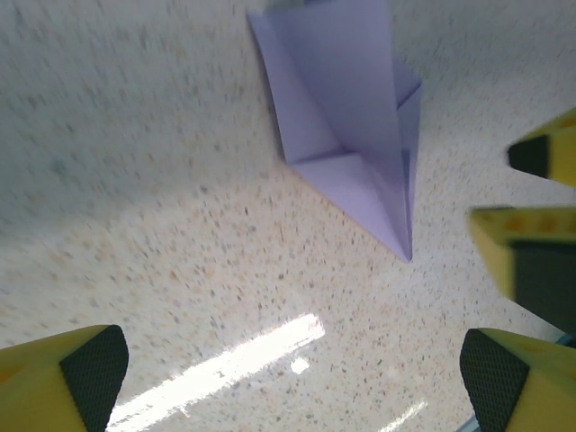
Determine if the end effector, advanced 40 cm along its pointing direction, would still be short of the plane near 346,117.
no
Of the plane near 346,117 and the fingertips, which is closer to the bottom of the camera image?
the fingertips
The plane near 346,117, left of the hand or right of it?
right
